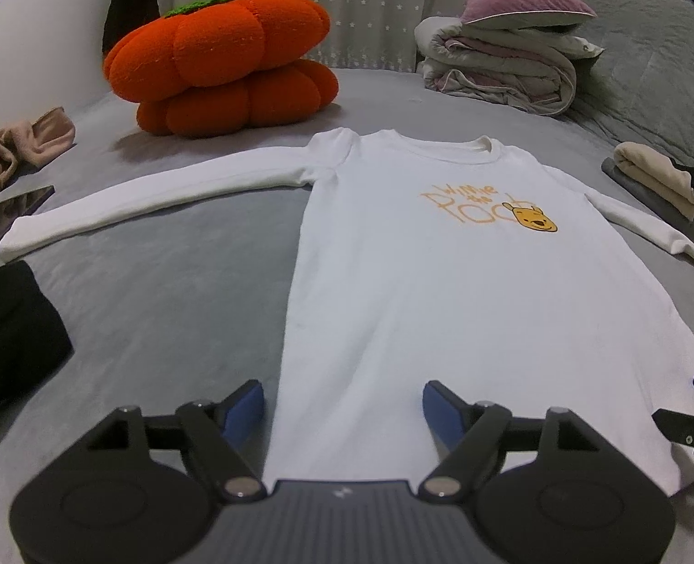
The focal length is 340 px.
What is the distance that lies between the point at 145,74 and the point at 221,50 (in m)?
0.10

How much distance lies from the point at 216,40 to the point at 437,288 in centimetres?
37.4

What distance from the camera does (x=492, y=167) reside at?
361 mm

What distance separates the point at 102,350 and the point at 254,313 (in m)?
0.09

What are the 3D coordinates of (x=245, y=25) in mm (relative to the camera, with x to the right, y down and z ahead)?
(-120, -315, 317)

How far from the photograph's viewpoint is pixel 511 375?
0.488ft

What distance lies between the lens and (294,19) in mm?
345

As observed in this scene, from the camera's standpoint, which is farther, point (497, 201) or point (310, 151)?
point (310, 151)

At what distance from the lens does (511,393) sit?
141 mm

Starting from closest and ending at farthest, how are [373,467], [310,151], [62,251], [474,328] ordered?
1. [373,467]
2. [474,328]
3. [62,251]
4. [310,151]

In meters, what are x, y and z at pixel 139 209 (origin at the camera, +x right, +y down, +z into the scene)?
(-0.177, -0.065, 0.251)

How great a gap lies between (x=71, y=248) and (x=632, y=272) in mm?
475

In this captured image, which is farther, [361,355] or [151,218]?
[151,218]

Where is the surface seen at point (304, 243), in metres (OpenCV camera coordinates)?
(-0.028, -0.025, 0.220)

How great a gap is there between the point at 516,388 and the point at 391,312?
0.248ft

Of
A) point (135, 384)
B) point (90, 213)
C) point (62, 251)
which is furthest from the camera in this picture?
point (90, 213)

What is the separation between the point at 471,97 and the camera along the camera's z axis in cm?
82.5

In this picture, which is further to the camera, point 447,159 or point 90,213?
point 447,159

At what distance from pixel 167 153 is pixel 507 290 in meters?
0.41

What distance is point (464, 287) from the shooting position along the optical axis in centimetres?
19.6

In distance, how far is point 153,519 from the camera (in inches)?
1.63

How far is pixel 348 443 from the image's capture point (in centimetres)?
12.3

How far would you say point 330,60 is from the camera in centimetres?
136.7
